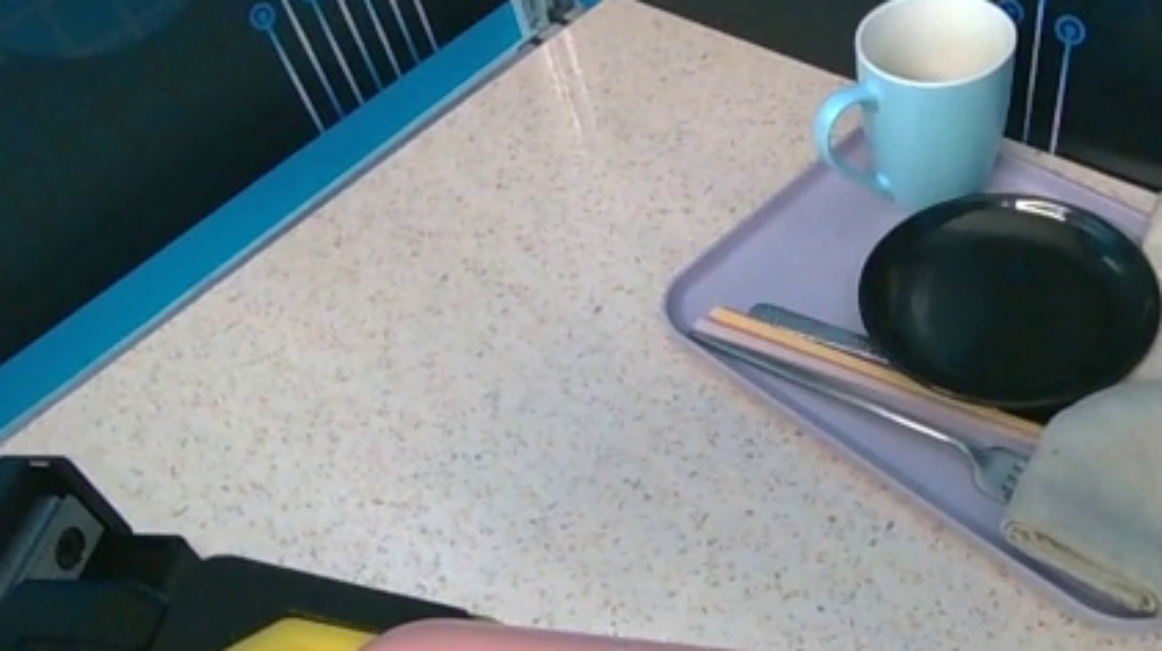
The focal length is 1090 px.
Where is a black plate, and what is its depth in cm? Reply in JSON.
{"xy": [1014, 296], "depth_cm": 56.1}
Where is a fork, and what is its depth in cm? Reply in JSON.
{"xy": [939, 431], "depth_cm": 52.0}
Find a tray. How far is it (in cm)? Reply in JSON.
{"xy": [760, 285], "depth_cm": 60.2}
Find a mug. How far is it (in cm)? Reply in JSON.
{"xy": [937, 95], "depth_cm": 54.5}
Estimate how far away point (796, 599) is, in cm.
48.1
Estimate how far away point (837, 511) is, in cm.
50.9
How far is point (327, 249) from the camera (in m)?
0.678
